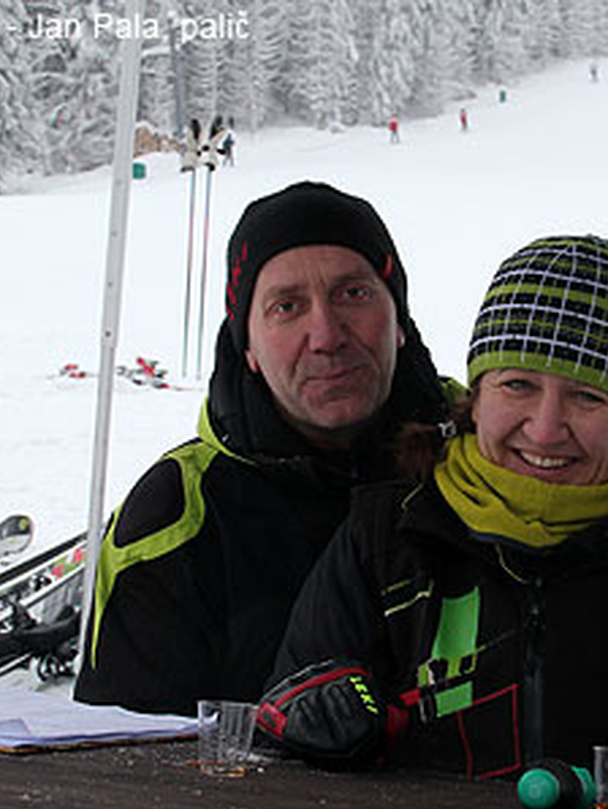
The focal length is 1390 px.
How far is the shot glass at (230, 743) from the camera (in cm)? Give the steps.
Endpoints: (226, 700), (227, 776)
Real size ≈ 7.2 cm
Apparent size = √((227 − 226)² + (776 − 700)²) = 76 px
Distance = focal length × real size / apparent size = 1390 × 7.2 / 76 = 131.7 cm
